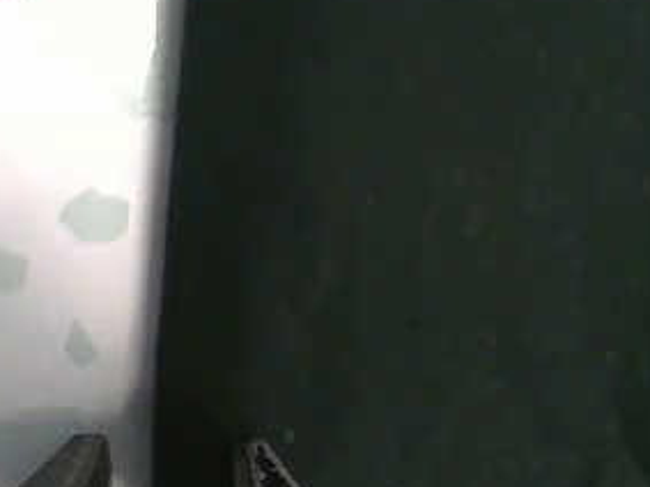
Are the camera and point column 416, row 24 separated by more than 8 centimeters? Answer: yes
Are the camera and point column 228, row 472 separated by more than 26 centimeters? Answer: no
Are the camera and point column 400, row 49 separated by more than 30 centimeters? Answer: no
